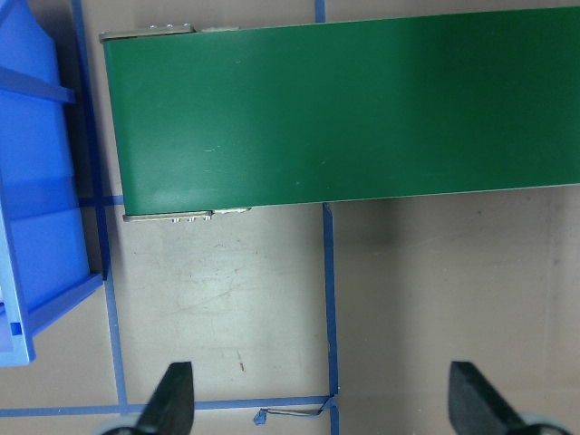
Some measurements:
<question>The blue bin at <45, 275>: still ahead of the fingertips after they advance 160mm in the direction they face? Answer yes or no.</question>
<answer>Yes</answer>
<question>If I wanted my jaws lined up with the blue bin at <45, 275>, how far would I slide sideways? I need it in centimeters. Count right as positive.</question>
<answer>-23.0</answer>
